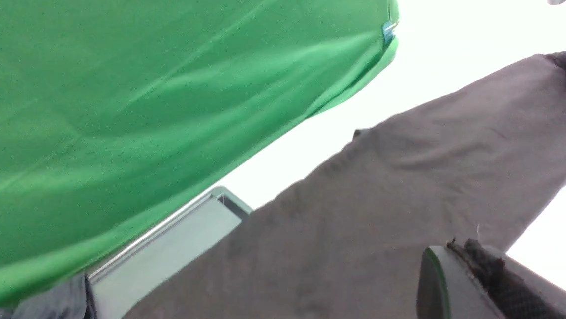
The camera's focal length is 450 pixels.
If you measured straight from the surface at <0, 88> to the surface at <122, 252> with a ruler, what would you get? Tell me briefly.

The distance is about 24.2 centimeters.

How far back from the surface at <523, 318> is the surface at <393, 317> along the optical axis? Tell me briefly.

My estimate is 35.0 centimeters.

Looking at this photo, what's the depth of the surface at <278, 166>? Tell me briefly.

63.7 centimeters.

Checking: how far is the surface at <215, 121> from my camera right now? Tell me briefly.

Looks like 60.3 centimeters.

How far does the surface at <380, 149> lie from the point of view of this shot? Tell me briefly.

About 60.9 centimeters from the camera.

